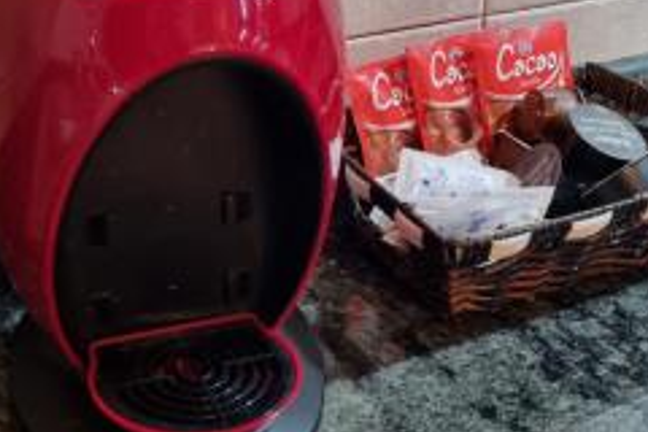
**Question:** Next, the distance between the red plastic housing at (114,52) and the coffee capsule at (600,144). Give it in cm.
**Answer:** about 29.1 cm

**Question:** How far is the black drip tray at (195,379) to the wicker basket at (571,238)? Give it in cm.
**Answer:** about 19.2 cm

